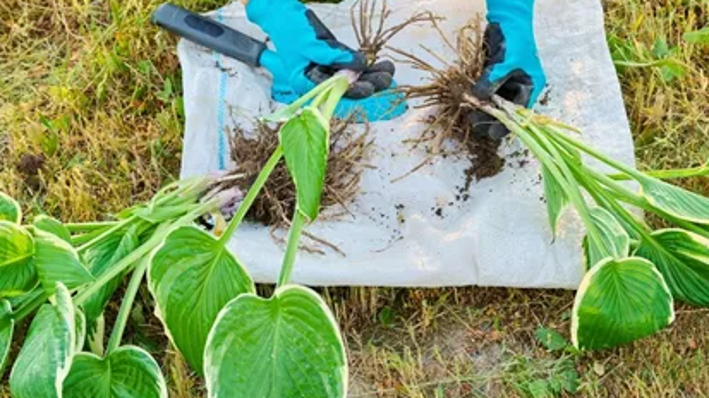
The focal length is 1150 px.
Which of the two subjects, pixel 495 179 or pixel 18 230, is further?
pixel 495 179

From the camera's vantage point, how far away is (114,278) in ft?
4.71

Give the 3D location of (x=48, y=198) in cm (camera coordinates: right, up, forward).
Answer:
(-44, 0, 167)

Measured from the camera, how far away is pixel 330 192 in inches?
62.3

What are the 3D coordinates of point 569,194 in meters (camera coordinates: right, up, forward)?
(0.27, 0.01, 1.43)

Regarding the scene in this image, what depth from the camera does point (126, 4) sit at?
187cm

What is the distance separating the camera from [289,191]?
1.56 m

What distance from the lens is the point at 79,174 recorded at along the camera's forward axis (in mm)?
1661

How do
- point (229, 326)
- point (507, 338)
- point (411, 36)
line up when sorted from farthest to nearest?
1. point (411, 36)
2. point (507, 338)
3. point (229, 326)

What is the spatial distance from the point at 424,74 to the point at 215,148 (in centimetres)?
34

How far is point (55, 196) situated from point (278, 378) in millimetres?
578

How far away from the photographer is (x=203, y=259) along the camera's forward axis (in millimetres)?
1333

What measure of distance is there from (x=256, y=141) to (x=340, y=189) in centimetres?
13

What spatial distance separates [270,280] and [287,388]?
1.00ft

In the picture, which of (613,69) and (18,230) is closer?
(18,230)

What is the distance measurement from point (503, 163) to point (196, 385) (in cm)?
53

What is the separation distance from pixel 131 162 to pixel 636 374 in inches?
30.9

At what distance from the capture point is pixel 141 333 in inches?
60.5

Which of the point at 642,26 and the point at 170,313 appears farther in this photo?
the point at 642,26

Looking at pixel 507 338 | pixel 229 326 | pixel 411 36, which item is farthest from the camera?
pixel 411 36

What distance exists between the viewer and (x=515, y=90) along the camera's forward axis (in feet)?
5.18

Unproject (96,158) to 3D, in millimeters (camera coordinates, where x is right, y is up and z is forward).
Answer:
(-378, 59, 1706)

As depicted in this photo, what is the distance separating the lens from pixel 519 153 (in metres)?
1.64
